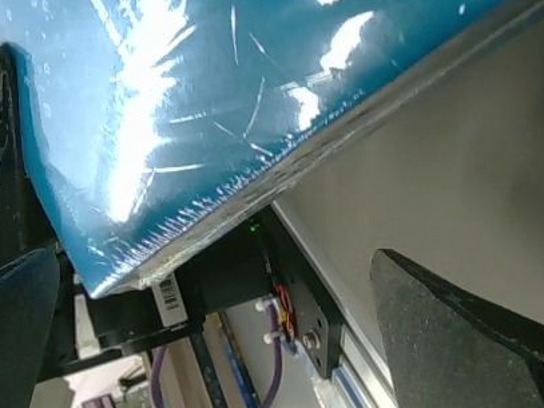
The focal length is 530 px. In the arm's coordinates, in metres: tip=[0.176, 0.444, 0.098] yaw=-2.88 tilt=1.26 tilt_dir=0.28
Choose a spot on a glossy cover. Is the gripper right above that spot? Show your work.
Glossy cover: at (267, 23)
Spot straight below the gripper: (214, 258)
Offset right in the image ~ 0.004 m
Offset up in the image ~ 0.078 m
Image right, in the arm's axes = (cos(yaw), sin(yaw)) = (cos(-2.88), sin(-2.88)) = (-0.966, -0.259)
Image up, in the arm's axes = (-sin(yaw), cos(yaw)) = (0.259, -0.966)
Move = offset right * image right + offset up * image up = 0.004 * (-0.966, -0.259) + 0.078 * (0.259, -0.966) = (0.016, -0.076) m
New position = tip + move = (0.176, 0.444) + (0.016, -0.076) = (0.192, 0.368) m
Length of the move = sqrt(0.016**2 + (-0.076)**2) = 0.078 m
Lined up (within 0.02 m)? 0.078 >= 0.02, so no
